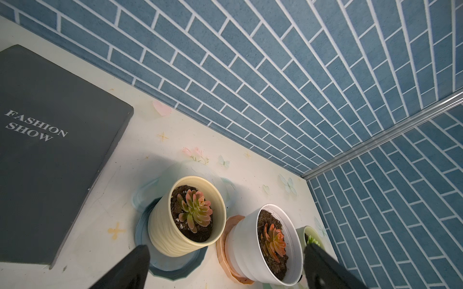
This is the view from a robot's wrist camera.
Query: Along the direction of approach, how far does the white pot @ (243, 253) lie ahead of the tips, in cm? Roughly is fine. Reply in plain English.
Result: Along the tool axis, the white pot @ (243, 253) sits beyond the tool tip by 12 cm.
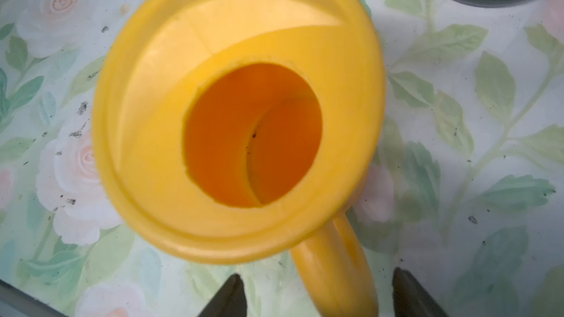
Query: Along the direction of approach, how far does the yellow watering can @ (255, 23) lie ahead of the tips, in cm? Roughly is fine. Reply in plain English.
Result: Along the tool axis, the yellow watering can @ (255, 23) sits beyond the tool tip by 2 cm.
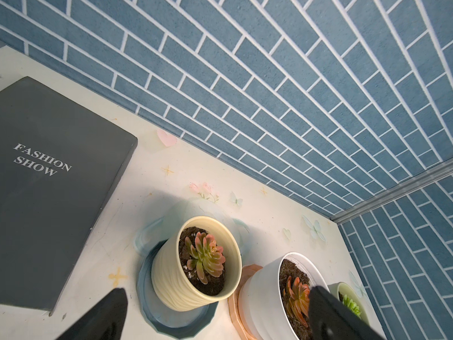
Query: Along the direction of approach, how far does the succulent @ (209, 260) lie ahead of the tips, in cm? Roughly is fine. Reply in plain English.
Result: Along the tool axis, the succulent @ (209, 260) sits beyond the tool tip by 12 cm.
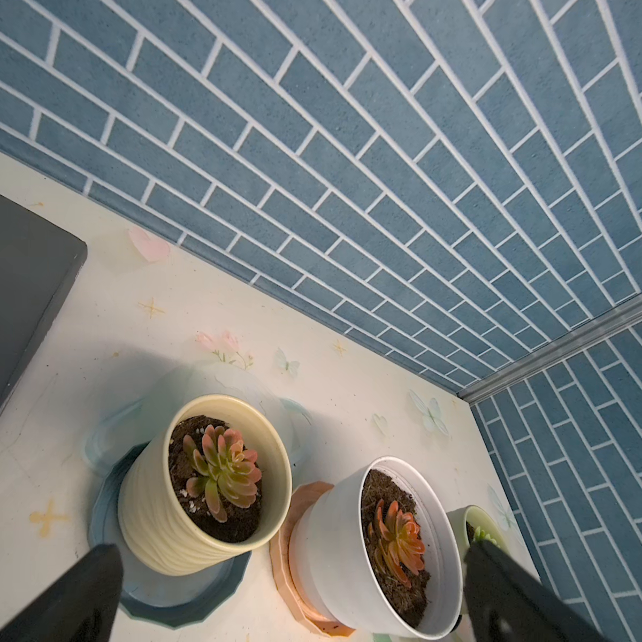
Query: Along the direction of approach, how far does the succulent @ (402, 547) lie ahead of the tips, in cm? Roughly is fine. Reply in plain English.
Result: Along the tool axis, the succulent @ (402, 547) sits beyond the tool tip by 13 cm.
